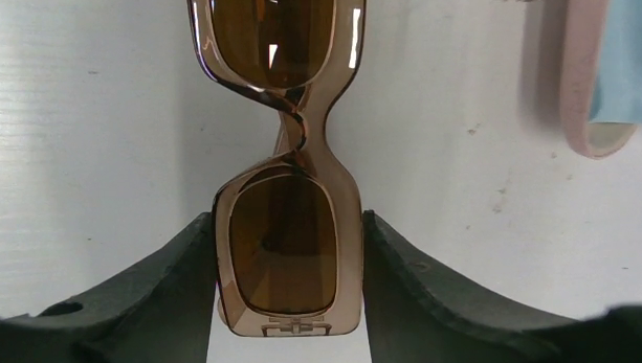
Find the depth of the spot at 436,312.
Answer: Roughly 7.2 cm
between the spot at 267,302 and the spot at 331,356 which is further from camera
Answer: The spot at 331,356
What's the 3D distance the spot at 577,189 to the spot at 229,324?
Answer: Roughly 17.7 cm
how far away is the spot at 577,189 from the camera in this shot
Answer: Roughly 22.3 cm
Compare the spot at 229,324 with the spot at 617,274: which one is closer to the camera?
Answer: The spot at 229,324
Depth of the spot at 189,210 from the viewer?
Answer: Roughly 15.9 cm
